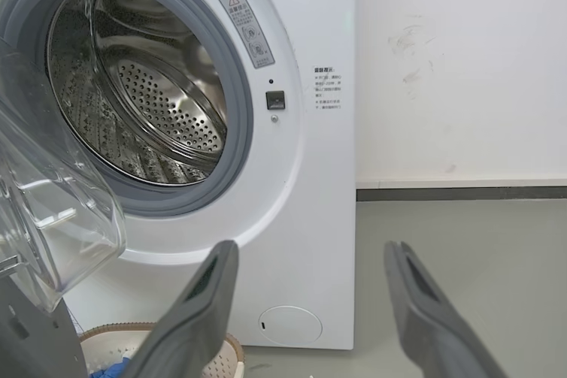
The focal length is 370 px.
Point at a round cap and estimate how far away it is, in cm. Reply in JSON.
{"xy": [290, 325], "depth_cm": 66.1}
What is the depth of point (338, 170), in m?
0.477
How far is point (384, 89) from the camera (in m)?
0.976
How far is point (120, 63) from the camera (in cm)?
81.5
